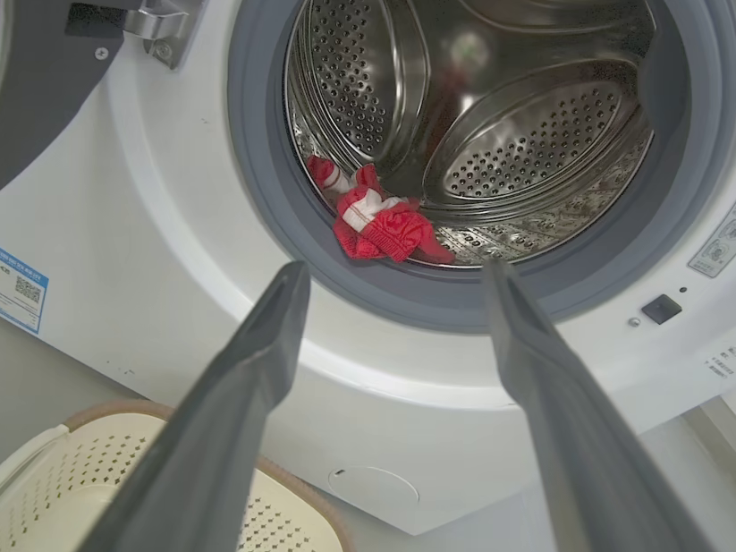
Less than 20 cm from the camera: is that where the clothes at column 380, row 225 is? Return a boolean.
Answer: false
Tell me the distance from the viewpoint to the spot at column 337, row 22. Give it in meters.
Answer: Close to 0.625 m.
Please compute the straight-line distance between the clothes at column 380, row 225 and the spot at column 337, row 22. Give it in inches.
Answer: Just about 16.0 in.
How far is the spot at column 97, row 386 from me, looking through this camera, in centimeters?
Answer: Around 54.6 cm.
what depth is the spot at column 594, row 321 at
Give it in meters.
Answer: Looks like 0.358 m.
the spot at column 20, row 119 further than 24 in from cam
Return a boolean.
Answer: false
